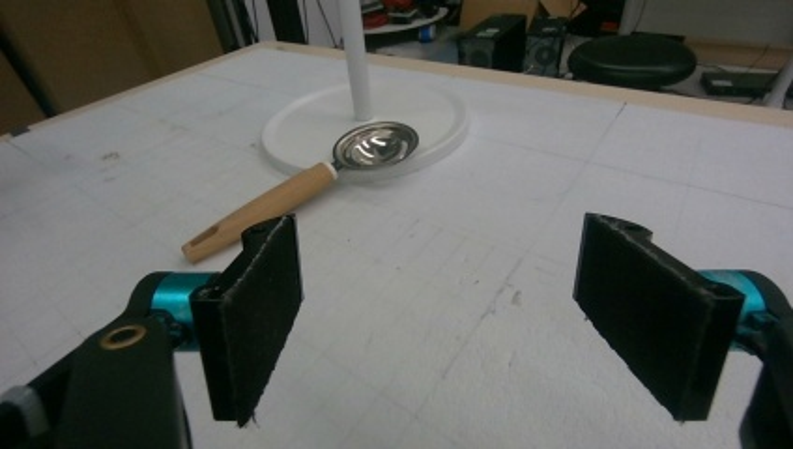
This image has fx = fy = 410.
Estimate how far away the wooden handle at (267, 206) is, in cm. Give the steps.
True span ≈ 12.0 cm
Edges: (185, 254), (333, 169)
Apparent span = √((333 − 185)² + (254 − 169)²) = 171 px
Depth = focal length × true span ÷ apparent span = 410 × 12.0 ÷ 171 = 28.8 cm
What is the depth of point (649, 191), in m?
0.295
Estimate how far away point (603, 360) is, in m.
0.197
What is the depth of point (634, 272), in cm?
8.0
